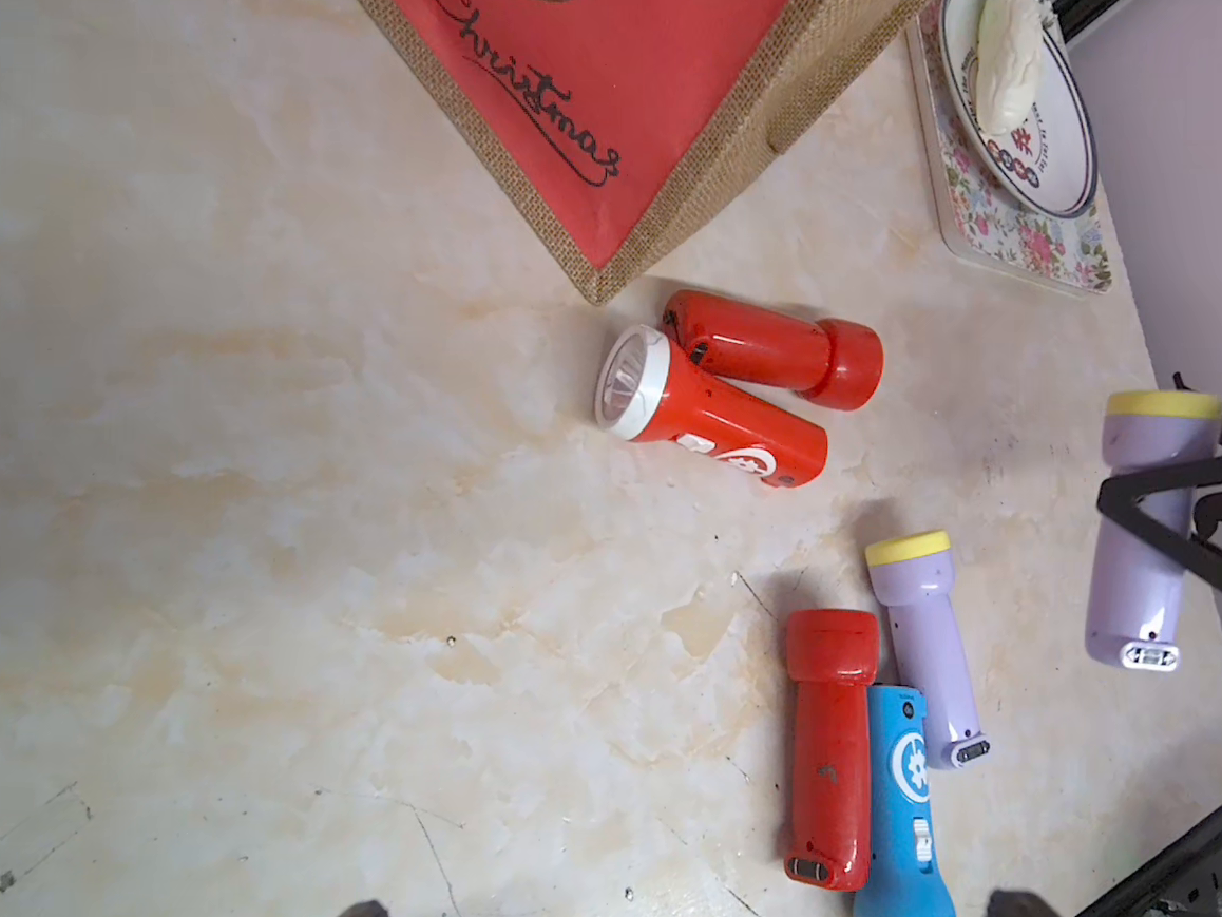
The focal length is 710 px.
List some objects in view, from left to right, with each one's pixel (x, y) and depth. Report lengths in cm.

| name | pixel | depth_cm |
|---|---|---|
| red flashlight | [646, 392] | 30.0 |
| red flashlight | [832, 363] | 37.6 |
| red flashlight | [833, 655] | 33.8 |

